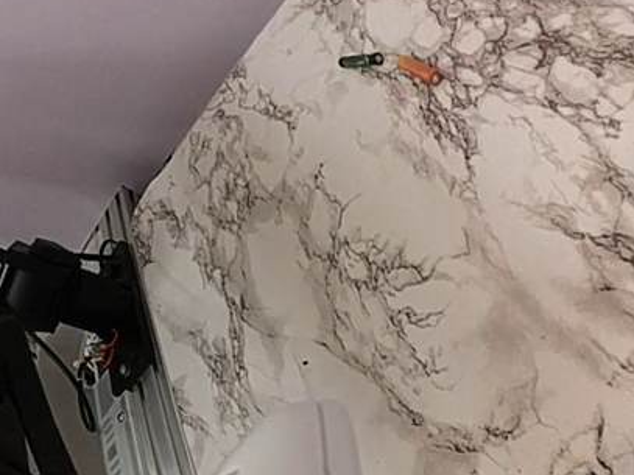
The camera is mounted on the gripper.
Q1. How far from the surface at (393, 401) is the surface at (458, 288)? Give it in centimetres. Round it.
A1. 7 cm

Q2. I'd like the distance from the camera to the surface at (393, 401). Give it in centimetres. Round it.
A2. 29 cm

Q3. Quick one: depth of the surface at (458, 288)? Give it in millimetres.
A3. 286 mm

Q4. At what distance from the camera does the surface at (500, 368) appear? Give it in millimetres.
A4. 250 mm

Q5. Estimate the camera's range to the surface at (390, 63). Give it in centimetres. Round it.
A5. 40 cm

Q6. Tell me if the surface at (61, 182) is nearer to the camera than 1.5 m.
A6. yes

